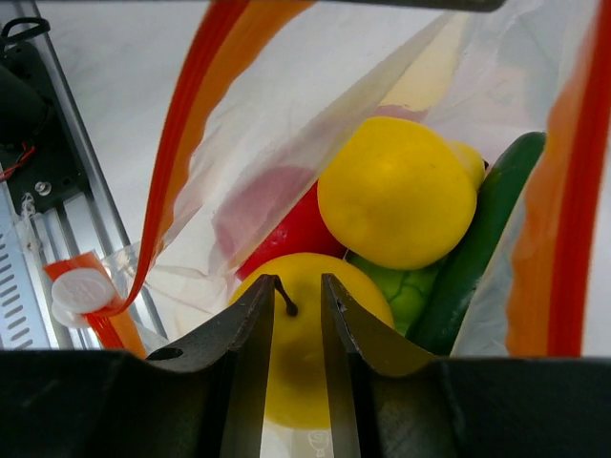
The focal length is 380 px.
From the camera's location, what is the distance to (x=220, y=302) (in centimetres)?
30.4

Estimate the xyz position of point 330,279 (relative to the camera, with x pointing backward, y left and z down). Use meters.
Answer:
(-0.137, -0.009, 0.017)

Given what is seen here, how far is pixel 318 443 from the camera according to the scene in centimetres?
26.6

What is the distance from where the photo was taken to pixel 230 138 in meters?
0.327

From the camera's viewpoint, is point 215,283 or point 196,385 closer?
point 196,385

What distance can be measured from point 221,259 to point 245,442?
23.0cm

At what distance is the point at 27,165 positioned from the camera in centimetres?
35.5

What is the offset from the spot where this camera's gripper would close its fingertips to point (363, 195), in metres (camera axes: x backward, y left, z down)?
(-0.018, -0.030, -0.037)

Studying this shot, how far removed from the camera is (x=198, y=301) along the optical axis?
0.307m

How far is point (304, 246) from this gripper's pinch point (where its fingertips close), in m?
0.066

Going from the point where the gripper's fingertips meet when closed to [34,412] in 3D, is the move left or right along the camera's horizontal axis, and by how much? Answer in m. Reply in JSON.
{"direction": "left", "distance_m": 0.019}

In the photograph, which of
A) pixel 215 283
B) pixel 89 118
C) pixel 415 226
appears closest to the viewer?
pixel 415 226

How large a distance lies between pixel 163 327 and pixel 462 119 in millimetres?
304

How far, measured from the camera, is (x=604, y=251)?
271mm

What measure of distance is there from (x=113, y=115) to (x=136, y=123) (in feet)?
0.098

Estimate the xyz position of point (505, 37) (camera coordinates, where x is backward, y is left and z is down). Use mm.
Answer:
(-326, -177, -172)

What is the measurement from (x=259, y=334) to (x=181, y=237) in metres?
0.240

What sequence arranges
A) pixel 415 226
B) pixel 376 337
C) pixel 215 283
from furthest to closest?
pixel 215 283, pixel 415 226, pixel 376 337

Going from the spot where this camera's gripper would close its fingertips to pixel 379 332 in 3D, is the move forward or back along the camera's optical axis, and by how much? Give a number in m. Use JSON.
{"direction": "back", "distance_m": 0.059}

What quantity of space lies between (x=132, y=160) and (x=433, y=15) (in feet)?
1.034

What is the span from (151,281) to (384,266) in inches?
8.62

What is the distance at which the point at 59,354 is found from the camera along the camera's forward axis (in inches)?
1.33

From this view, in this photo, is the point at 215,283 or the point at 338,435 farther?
the point at 215,283

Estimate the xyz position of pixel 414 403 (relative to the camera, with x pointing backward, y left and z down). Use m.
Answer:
(-0.043, -0.013, 0.020)

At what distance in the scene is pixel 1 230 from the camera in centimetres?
35.1

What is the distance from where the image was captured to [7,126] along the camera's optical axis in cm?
33.4

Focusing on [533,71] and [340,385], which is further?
[533,71]
